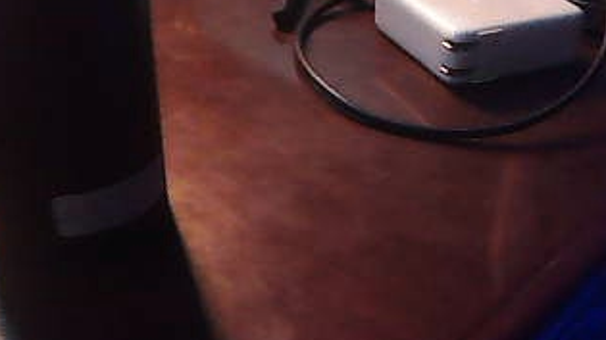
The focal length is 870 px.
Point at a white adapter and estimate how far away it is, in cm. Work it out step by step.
Position in the image: (476, 22)
Endpoints: (385, 34), (579, 10)
Span in the image = √((579 − 385)² + (34 − 10)²) = 195 px
Actual span ≈ 9.7 cm
Depth = focal length × actual span / span in the image = 870 × 9.7 / 195 = 43.3 cm
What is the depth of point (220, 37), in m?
0.44
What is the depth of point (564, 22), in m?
0.42
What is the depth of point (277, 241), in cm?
30.8
